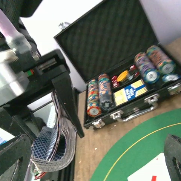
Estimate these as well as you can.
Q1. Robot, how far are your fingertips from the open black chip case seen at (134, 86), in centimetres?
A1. 33.8

